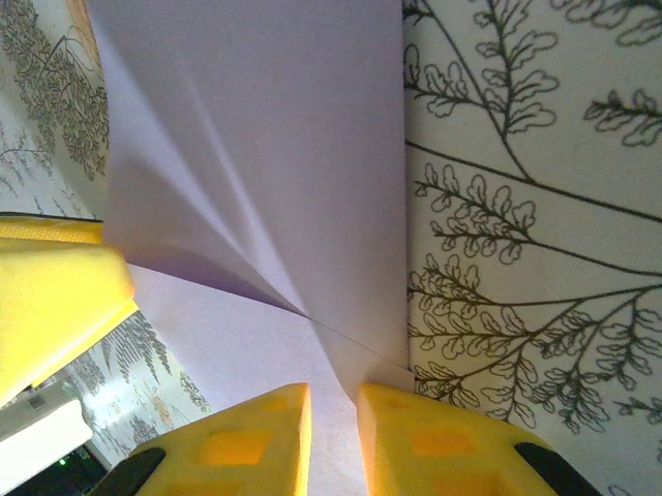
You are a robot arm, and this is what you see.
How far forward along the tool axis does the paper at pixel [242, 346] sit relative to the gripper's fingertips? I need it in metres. roughly 0.023 metres
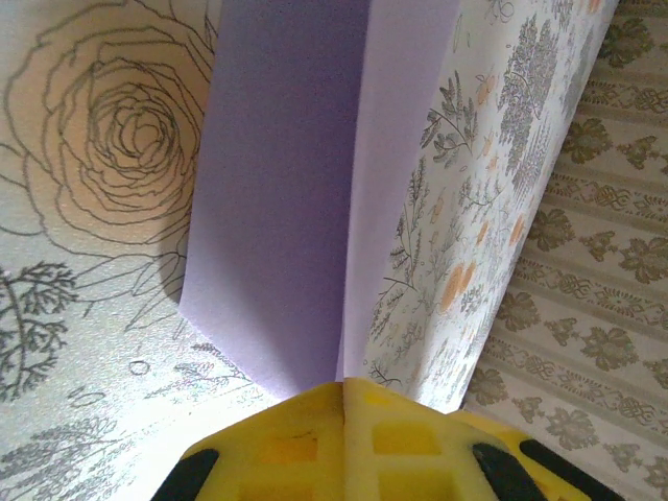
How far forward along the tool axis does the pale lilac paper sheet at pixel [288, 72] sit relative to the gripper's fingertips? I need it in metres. roughly 0.020 metres
